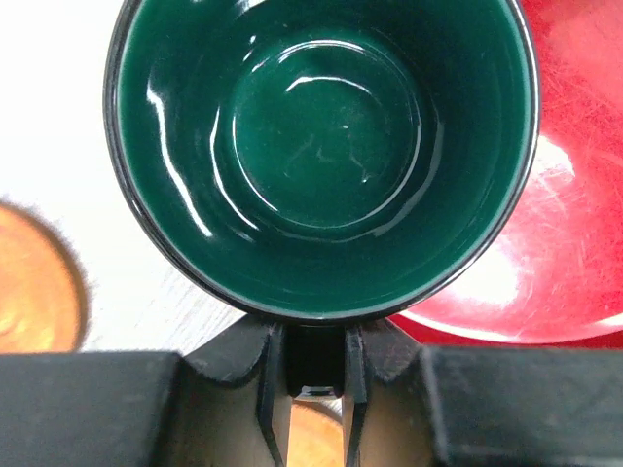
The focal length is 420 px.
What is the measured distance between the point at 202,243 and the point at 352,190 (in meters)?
0.053

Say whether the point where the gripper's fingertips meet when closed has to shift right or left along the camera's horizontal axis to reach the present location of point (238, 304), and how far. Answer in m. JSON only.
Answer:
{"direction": "left", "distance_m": 0.018}

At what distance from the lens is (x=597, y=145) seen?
0.190m

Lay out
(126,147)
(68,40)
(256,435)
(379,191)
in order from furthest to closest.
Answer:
(68,40) → (379,191) → (126,147) → (256,435)

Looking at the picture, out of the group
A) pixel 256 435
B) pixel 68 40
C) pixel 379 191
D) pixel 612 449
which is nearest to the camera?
pixel 612 449

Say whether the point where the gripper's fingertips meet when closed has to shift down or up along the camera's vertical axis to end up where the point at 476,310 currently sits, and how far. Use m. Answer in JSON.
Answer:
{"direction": "down", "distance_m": 0.020}

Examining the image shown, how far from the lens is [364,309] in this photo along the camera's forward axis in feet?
0.317

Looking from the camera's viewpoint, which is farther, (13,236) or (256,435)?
(13,236)

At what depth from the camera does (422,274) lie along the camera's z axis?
9.9cm

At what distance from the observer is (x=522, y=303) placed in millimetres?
205

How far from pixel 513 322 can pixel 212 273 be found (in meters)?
0.167

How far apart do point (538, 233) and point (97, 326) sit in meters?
0.235

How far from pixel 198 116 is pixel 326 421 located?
16.9cm

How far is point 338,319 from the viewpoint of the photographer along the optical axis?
9.6cm

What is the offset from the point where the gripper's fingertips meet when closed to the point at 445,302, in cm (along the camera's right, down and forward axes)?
(6.6, 1.5, 5.9)

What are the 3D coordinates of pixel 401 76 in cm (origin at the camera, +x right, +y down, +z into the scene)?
(2.7, -4.7, 12.5)

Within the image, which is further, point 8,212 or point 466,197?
point 8,212

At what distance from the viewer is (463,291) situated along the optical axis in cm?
20.7

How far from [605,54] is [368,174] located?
136 millimetres

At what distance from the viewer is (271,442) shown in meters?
0.082

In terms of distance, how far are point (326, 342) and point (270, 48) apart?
0.087 meters

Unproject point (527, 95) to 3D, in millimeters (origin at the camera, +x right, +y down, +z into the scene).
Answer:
(46, -29, 88)

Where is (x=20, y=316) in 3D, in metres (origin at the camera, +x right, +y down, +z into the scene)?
(-0.156, 0.045, 0.228)

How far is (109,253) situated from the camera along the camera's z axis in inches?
8.84

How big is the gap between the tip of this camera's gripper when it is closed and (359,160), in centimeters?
4.7

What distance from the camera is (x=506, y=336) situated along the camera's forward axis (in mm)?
208

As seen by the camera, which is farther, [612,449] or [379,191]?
[379,191]
